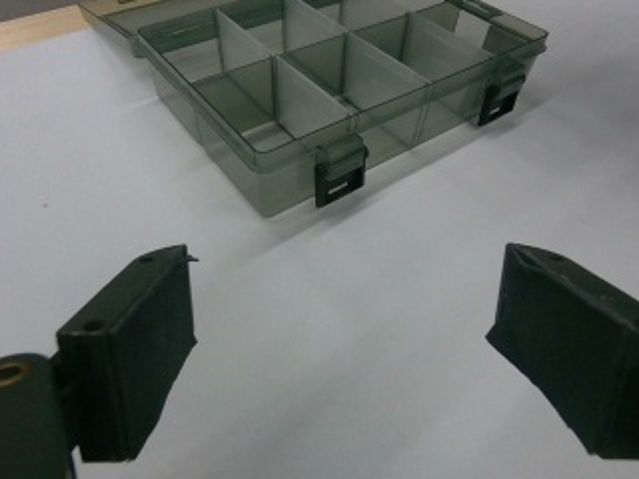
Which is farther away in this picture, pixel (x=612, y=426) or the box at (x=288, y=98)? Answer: Between pixel (x=612, y=426) and the box at (x=288, y=98), the object deeper in the scene is the box at (x=288, y=98).
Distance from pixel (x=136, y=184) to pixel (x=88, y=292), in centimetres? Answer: Going straight from pixel (x=88, y=292) to pixel (x=136, y=184) covers 6.5 centimeters.
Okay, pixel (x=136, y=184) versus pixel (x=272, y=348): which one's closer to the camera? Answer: From the camera's viewpoint, the closer of pixel (x=136, y=184) and pixel (x=272, y=348) is pixel (x=272, y=348).
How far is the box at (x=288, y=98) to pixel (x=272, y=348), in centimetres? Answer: The distance from the box at (x=288, y=98) to pixel (x=272, y=348) is 13.1 centimeters.
